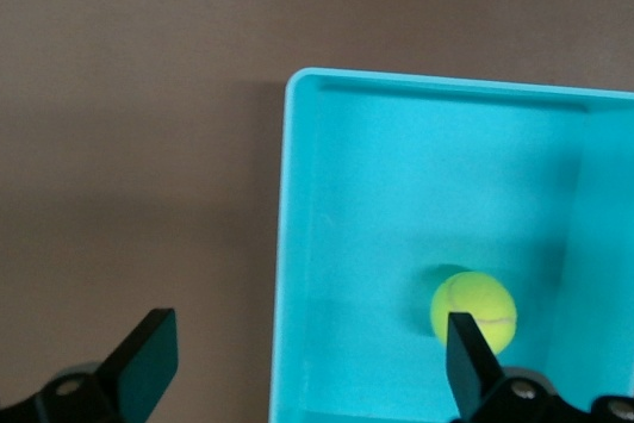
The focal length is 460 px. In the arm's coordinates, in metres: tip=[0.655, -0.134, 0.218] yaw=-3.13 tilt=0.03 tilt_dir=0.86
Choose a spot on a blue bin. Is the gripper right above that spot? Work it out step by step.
Blue bin: at (421, 179)
Going straight down, the gripper lands at: (336, 188)
Error right in the image ≈ 0.071 m
Error up in the image ≈ 0.007 m
Image right, in the arm's axes = (cos(yaw), sin(yaw)) = (cos(-3.13), sin(-3.13)) = (-1.000, -0.012)
Image up, in the arm's axes = (-sin(yaw), cos(yaw)) = (0.012, -1.000)
Move = error right · image right + error up · image up = 0.071 · (-1.000, -0.012) + 0.007 · (0.012, -1.000) = (-0.071, -0.008) m
Target = tip + move = (0.655, -0.134) + (-0.071, -0.008) = (0.584, -0.142) m
Distance to move = √((-0.071)² + (-0.008)²) = 0.071 m
Lined up (within 0.02 m)? 0.071 ≥ 0.02, so no
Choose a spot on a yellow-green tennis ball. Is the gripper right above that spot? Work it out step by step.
Yellow-green tennis ball: at (477, 294)
Going straight down, the gripper lands at: (336, 188)
Error right in the image ≈ 0.107 m
Error up in the image ≈ -0.073 m
Image right, in the arm's axes = (cos(yaw), sin(yaw)) = (cos(-3.13), sin(-3.13)) = (-1.000, -0.012)
Image up, in the arm's axes = (-sin(yaw), cos(yaw)) = (0.012, -1.000)
Move = error right · image right + error up · image up = 0.107 · (-1.000, -0.012) + (-0.073) · (0.012, -1.000) = (-0.108, 0.072) m
Target = tip + move = (0.655, -0.134) + (-0.108, 0.072) = (0.547, -0.062) m
Distance to move = √((-0.108)² + 0.072²) = 0.130 m
Lined up (within 0.02 m)? 0.130 ≥ 0.02, so no
